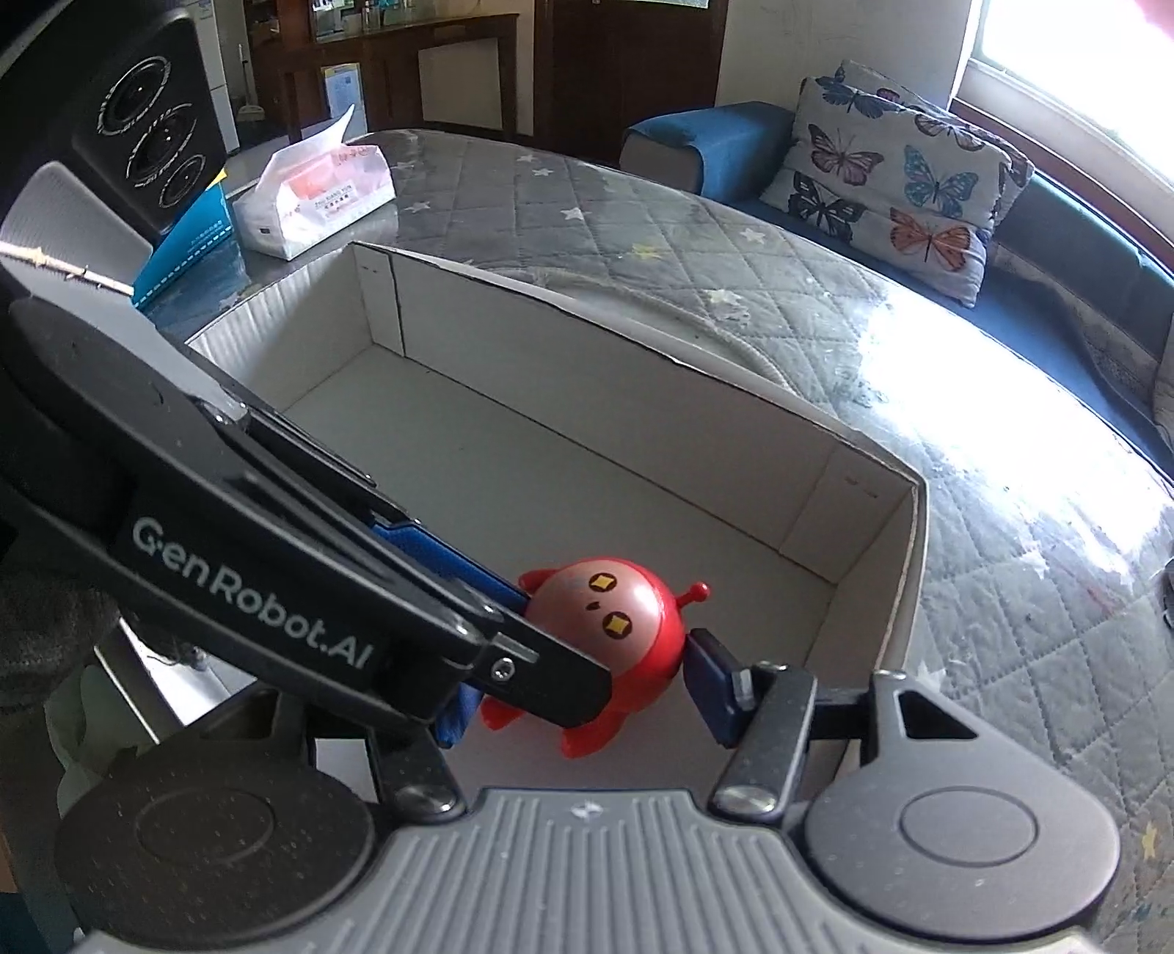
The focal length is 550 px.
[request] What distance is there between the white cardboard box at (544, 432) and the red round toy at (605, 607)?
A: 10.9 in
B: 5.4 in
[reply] B
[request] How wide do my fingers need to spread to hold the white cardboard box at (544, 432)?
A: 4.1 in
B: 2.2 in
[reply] A
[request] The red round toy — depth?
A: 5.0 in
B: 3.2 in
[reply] A
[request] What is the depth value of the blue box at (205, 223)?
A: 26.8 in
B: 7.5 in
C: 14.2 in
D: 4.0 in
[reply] C
